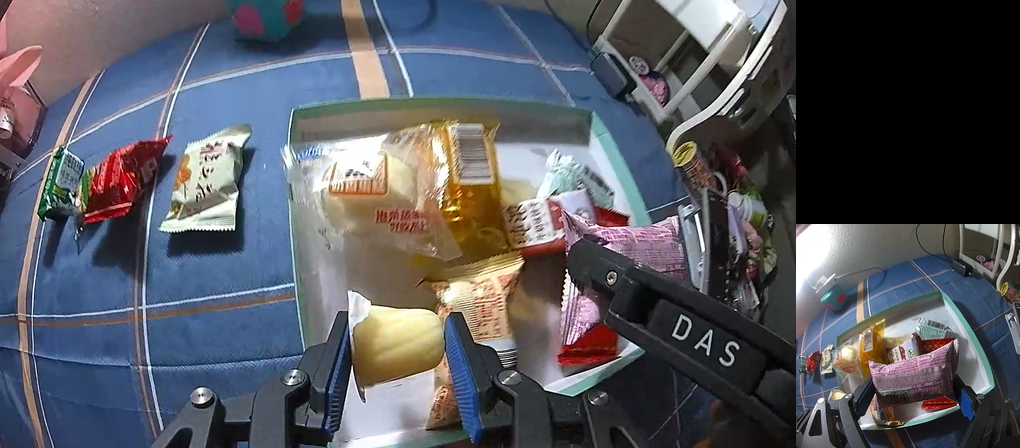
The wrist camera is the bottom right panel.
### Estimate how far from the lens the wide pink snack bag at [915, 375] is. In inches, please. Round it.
Depth: 3 inches.

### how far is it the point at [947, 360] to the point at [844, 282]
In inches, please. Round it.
Somewhere around 19 inches.

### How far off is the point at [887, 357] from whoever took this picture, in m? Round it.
0.19 metres or so.

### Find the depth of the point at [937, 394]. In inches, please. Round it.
The camera is 3 inches from the point at [937, 394].

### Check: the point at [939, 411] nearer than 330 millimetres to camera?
Yes

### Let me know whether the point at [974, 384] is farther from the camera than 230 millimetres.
No

